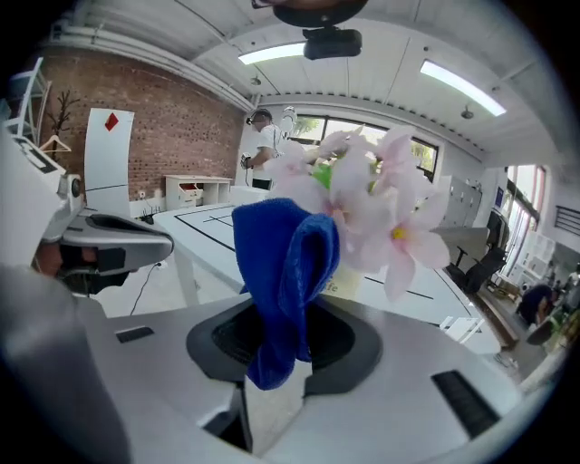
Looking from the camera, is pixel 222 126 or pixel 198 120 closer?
pixel 198 120

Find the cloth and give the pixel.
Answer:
(285, 271)

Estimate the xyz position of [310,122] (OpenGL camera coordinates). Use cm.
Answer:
(51.1, 248.8, -274.1)

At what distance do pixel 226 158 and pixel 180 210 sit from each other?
3289 mm

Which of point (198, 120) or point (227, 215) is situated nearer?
point (227, 215)

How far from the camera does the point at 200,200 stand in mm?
2583

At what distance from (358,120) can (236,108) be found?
2825 millimetres

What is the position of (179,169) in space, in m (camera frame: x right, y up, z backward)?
(-2.029, 1.105, -2.038)

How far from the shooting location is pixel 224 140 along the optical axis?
8.776 ft

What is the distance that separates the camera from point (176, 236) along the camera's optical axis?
8.68 inches

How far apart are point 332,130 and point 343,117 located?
1.240 ft

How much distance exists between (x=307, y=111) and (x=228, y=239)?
3.540 m

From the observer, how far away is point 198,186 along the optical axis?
2.379 m

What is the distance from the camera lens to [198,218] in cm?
31.3

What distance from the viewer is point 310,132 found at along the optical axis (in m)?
2.811

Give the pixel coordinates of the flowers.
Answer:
(381,199)

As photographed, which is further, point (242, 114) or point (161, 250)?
point (242, 114)

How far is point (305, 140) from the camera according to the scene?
114.02 inches

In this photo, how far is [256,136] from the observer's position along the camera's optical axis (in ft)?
9.578
